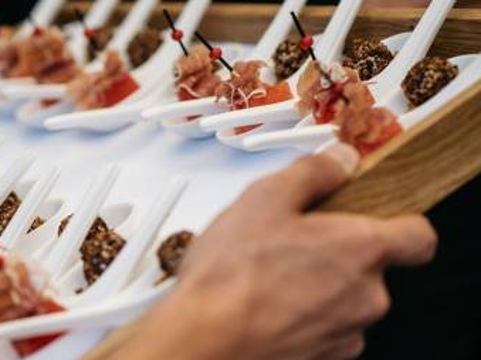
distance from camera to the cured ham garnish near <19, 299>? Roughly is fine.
The camera is 24 inches from the cured ham garnish near <19, 299>.
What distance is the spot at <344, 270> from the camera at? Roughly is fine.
22 inches.
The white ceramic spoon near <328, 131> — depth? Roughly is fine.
Maybe 25 inches.
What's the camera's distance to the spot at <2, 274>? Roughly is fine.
Roughly 24 inches from the viewpoint.
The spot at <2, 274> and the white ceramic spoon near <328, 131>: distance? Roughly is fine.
~7 inches
